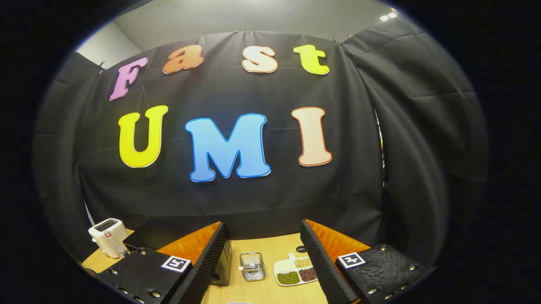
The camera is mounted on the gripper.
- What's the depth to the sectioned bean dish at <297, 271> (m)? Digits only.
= 0.356
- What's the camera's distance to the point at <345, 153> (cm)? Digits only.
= 71.2
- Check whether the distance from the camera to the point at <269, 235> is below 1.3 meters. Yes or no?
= yes
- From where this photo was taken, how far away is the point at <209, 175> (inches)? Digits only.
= 23.9
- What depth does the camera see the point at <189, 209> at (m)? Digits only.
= 0.574
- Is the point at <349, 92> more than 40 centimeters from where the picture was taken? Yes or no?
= yes
